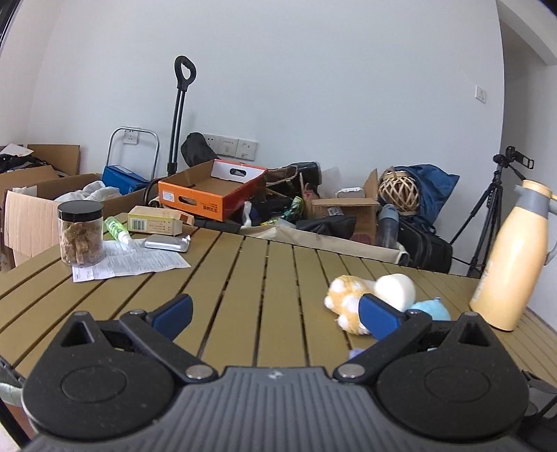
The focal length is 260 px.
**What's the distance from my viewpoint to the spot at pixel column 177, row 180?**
That's 30.5 inches.

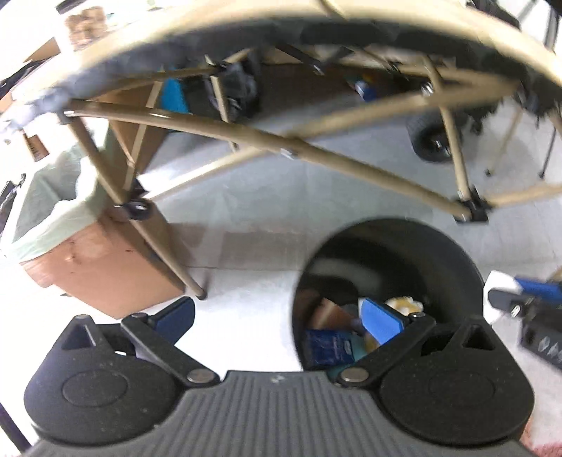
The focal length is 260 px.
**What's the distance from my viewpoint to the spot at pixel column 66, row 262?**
That's 11.9 inches.

